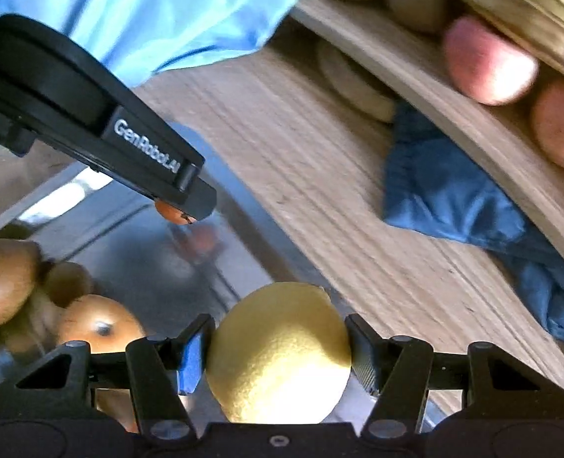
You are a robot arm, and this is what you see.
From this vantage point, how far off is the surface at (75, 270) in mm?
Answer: approx. 189 millimeters
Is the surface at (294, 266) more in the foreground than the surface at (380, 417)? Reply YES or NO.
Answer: NO
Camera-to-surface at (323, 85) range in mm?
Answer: approx. 300 millimeters
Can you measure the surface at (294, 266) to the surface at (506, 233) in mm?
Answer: approx. 141 millimeters
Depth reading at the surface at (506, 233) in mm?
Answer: approx. 212 millimeters
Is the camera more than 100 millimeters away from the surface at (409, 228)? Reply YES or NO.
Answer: YES
